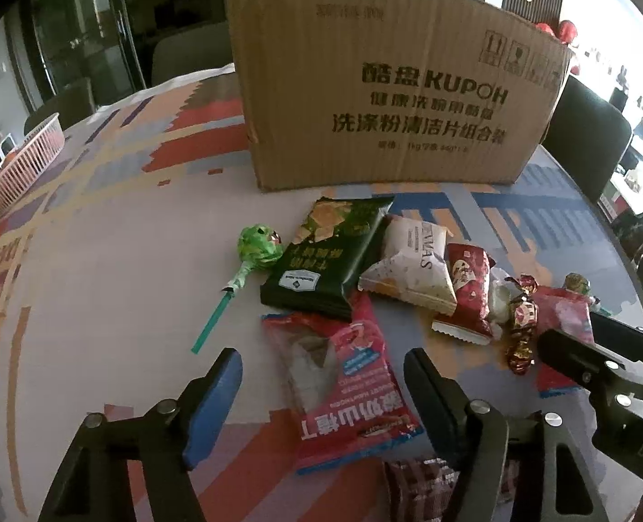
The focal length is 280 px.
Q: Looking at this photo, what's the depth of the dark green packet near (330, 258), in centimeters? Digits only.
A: 13.4
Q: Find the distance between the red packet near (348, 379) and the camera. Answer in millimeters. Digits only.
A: 106
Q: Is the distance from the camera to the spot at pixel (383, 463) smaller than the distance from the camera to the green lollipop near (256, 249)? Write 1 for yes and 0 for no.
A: 1
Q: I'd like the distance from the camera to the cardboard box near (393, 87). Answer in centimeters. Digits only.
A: 13.1
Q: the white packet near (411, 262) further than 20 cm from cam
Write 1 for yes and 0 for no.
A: 0
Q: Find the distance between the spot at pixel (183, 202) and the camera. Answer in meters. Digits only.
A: 0.193
